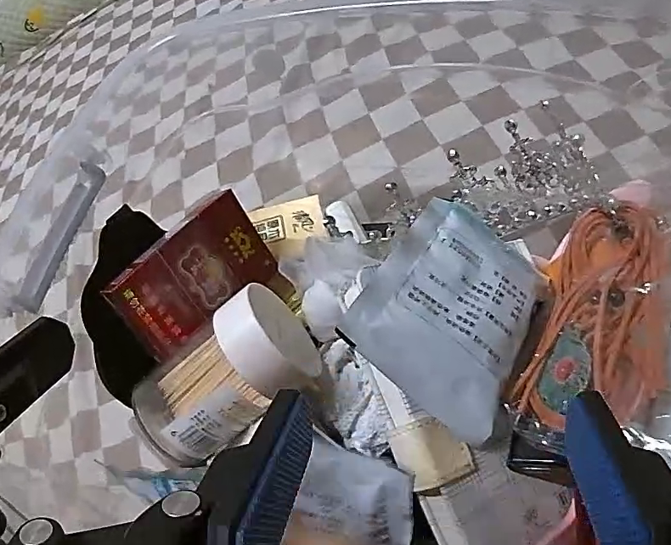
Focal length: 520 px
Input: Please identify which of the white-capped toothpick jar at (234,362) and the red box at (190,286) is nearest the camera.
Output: the white-capped toothpick jar
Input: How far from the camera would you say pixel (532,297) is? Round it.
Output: 21 centimetres
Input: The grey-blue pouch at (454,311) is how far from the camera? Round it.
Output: 19 centimetres
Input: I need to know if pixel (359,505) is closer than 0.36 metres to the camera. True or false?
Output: true
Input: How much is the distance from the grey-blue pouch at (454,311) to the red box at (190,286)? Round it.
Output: 14 centimetres
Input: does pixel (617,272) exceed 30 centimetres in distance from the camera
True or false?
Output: false
